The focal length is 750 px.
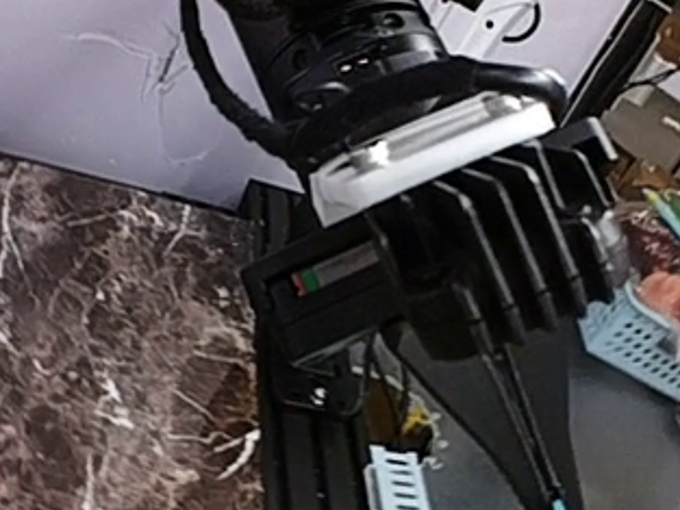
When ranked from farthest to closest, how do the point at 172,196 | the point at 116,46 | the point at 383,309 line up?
the point at 172,196 → the point at 116,46 → the point at 383,309

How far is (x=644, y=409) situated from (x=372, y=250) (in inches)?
26.80

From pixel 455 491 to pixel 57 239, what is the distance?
38.2 centimetres

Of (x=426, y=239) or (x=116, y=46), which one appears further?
(x=116, y=46)

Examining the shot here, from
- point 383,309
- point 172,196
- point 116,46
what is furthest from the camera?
point 172,196

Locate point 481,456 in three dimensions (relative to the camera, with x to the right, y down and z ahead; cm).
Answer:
(11.6, 16.5, 58.9)

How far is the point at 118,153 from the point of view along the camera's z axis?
74.4cm

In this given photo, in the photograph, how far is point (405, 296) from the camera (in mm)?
174

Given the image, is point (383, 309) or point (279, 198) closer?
point (383, 309)

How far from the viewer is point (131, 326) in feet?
1.816

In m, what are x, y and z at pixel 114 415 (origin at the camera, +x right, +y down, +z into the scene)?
(-0.153, 0.106, 0.480)

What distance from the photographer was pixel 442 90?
0.602 feet

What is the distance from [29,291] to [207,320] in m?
0.145

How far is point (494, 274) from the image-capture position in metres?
0.171

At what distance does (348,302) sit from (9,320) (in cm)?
40.8

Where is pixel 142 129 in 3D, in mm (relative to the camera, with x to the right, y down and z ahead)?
(-199, -129, 732)

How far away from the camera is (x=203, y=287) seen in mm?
621

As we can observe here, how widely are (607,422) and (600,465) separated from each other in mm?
74

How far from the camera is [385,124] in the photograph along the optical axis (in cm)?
18.7

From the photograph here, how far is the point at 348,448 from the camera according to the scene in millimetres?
543

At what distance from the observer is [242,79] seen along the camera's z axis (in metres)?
0.697

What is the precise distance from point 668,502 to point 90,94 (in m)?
0.691
